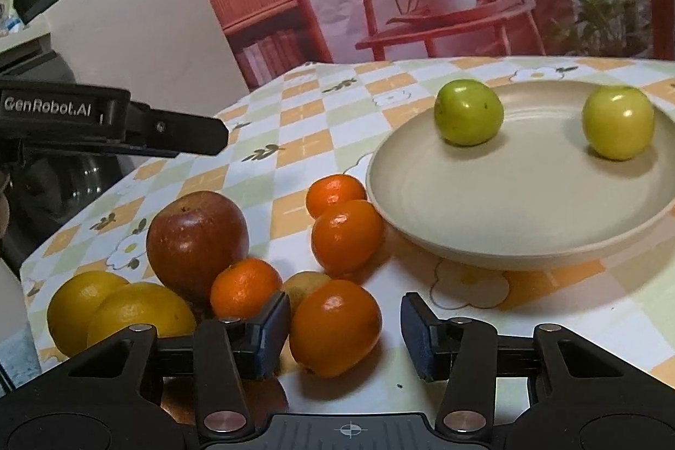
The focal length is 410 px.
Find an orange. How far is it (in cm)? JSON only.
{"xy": [338, 321], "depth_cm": 13.4}
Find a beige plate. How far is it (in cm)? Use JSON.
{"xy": [526, 200], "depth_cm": 21.0}
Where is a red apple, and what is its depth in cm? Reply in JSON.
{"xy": [199, 235], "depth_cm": 20.6}
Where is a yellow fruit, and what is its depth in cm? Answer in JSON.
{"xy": [71, 308], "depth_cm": 18.2}
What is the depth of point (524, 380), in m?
0.126
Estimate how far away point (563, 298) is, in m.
0.155
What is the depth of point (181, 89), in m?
1.204
